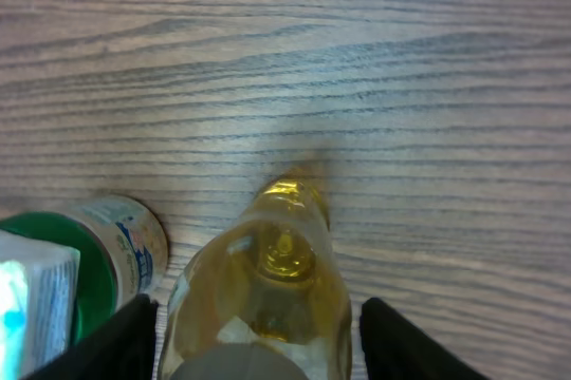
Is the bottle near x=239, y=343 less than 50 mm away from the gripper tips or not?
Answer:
Yes
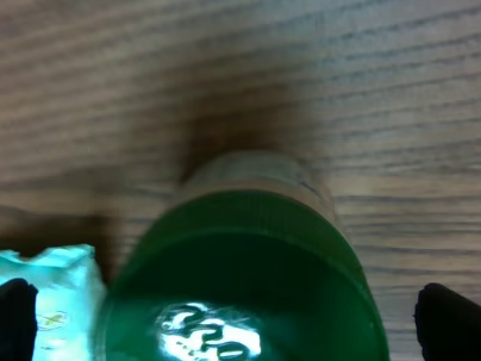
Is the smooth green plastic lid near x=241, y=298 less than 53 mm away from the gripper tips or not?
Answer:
Yes
